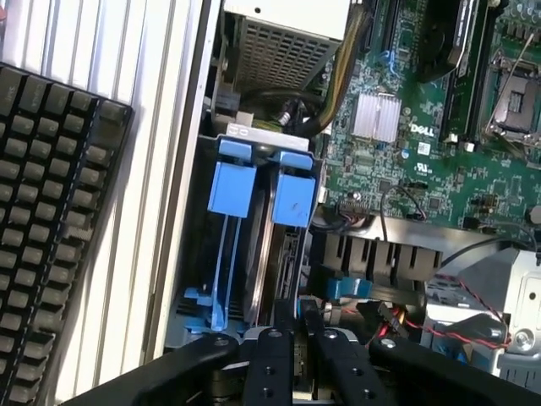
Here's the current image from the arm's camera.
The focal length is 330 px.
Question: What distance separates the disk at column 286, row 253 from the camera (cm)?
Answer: around 18.8 cm

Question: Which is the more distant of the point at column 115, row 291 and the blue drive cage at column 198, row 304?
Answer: the point at column 115, row 291

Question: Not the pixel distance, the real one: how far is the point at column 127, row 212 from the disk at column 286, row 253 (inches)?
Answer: around 7.8 in

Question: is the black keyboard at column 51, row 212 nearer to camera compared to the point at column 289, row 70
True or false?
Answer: false

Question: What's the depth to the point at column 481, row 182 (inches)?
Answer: around 13.9 in

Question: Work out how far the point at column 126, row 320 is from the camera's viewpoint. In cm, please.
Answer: around 32.3 cm

